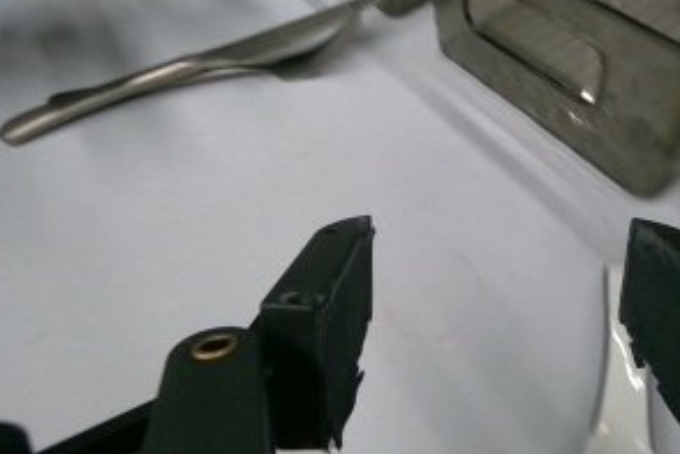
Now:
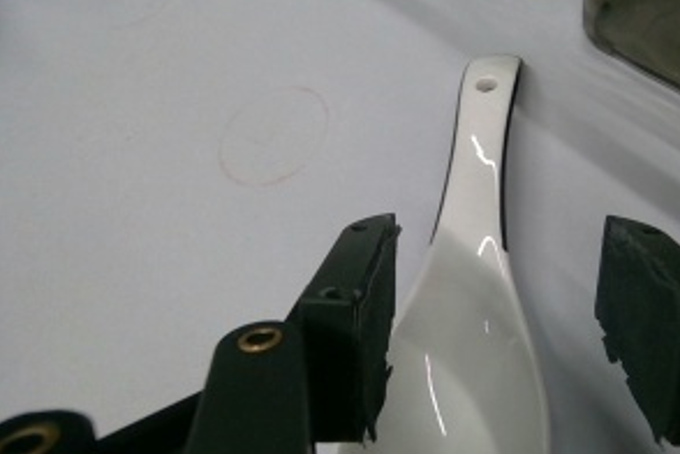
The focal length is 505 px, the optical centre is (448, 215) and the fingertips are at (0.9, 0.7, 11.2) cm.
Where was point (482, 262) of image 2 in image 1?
out of view
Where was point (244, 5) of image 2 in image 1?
[398, 161]
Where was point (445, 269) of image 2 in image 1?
out of view
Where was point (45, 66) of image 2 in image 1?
[215, 175]
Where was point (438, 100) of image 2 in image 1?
[577, 290]
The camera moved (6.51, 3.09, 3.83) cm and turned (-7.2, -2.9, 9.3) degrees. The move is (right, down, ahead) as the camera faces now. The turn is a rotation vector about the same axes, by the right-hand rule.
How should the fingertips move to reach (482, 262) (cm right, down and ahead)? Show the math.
Match in image 1: out of view, so can't triangulate
Depth by eye ≈ 11.0 cm
Right of the camera = (x - centre x) * depth / focal length = (482 - 448) * 11.0 / 505 = 0.7 cm
Down from the camera = (y - centre y) * depth / focal length = (262 - 215) * 11.0 / 505 = 1.0 cm
Offset = (right, down, depth) - fingertips = (0.7, 1.0, 11.0) - (0.9, 0.7, 11.2) = (-0.2, 0.3, -0.2) cm
Between the fingers? yes
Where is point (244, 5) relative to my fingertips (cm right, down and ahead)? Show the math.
Match in image 1: (398, 161)
Lens distortion: small
Corrected for the turn = (398, 161) rotated by (7.2, 2.9, -9.3) degrees = (409, 103)
Shift in x = 409 - 244 = 165 px
Pixels from centre = 409 - 448 = -39 px
Depth = (focal length * move right - pixels from centre * move ahead) / shift = (505 * 6.51 - (-39) * 3.83) / 165 = (3287.55 - (-149.37)) / 165 = 3436.92 / 165 = 20.8 cm
Right of the camera = (x - centre x) * depth / focal length = (244 - 448) * 20.8 / 505 = -8.4 cm
Down from the camera = (y - centre y) * depth / focal length = (5 - 215) * 20.8 / 505 = -8.6 cm
Offset = (right, down, depth) - fingertips = (-8.4, -8.6, 20.8) - (0.9, 0.7, 11.2) = (-9.3, -9.3, 9.6) cm
Between the fingers? no
